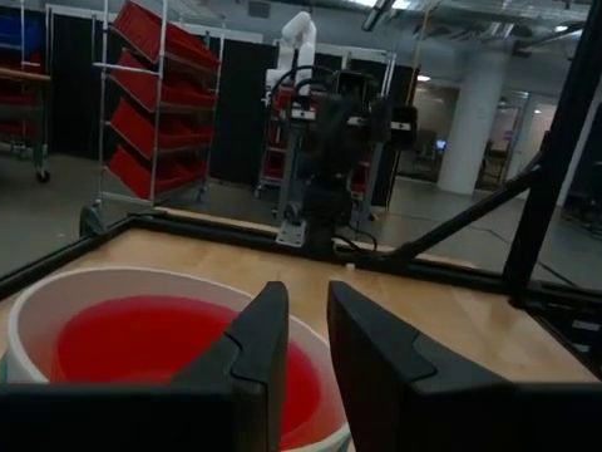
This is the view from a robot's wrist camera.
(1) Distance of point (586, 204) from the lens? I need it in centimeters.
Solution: 555.2 centimeters
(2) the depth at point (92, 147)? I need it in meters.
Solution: 4.888 meters
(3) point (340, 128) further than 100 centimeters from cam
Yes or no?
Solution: No
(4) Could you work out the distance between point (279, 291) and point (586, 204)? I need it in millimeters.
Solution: 6621 millimeters
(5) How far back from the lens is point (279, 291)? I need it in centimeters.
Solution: 9.8 centimeters
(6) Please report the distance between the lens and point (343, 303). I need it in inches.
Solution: 3.6 inches
